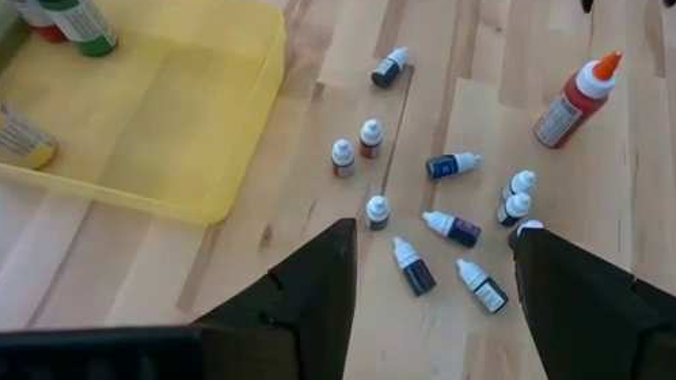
Prompt: How wide is the red-orange bottle seen at (583, 97) from the gripper's point of view? A rough figure will do.
Response: It measures about 3 cm.

Prompt: Find the depth of the red-orange bottle seen at (583, 97). A rough figure will do.
Response: Estimated at 35 cm.

Prompt: Roughly how far is the yellow tray seen at (151, 111) from the red-orange bottle seen at (583, 97) in the actual scene? A rough figure will do.
Response: That's roughly 37 cm.

